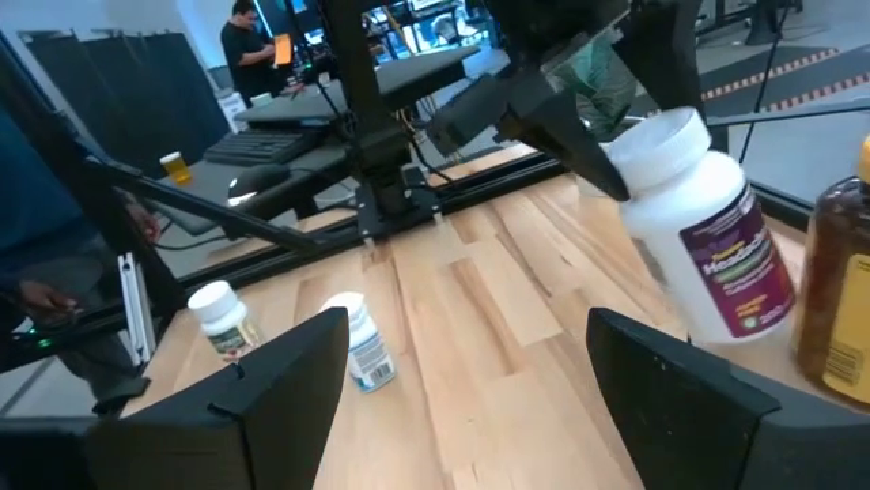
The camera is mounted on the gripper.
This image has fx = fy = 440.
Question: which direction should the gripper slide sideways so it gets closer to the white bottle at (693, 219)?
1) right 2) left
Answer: 1) right

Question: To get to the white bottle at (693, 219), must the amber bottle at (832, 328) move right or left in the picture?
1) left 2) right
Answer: 1) left

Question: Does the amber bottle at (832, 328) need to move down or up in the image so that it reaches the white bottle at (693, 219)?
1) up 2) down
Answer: 1) up

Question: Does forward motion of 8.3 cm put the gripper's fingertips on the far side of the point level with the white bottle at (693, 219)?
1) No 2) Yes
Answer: 1) No

